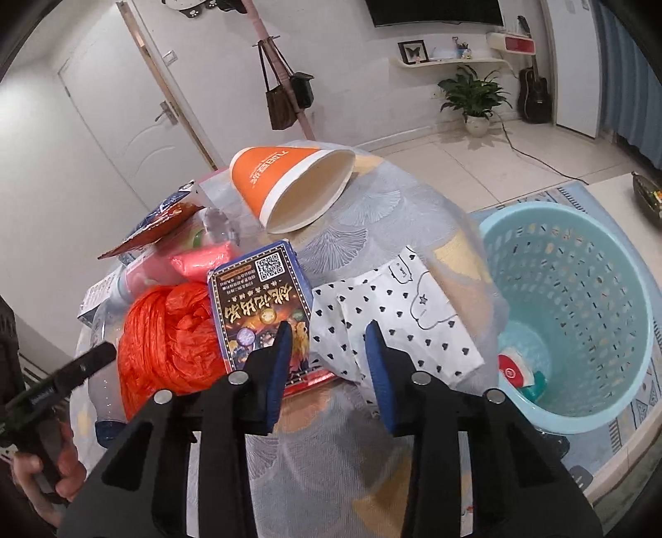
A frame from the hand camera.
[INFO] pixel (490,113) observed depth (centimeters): 126.7
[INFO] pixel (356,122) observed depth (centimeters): 152.1
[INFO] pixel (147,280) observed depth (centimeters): 19.6
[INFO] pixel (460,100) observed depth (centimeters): 128.0
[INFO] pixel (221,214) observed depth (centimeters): 20.7
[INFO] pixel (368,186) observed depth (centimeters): 21.0
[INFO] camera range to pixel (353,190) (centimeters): 21.3
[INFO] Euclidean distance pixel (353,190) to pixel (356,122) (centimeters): 160.9
